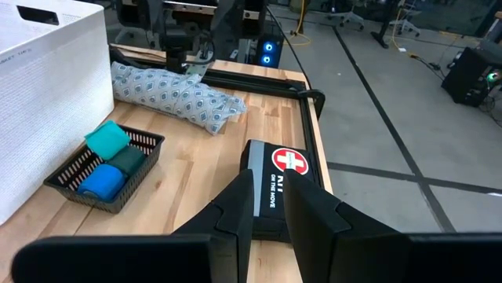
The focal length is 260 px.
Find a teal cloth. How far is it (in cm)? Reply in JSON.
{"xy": [108, 138], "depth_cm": 41.4}
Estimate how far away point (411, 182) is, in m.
1.771
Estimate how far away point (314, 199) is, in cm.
7.7
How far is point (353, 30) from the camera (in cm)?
455.4
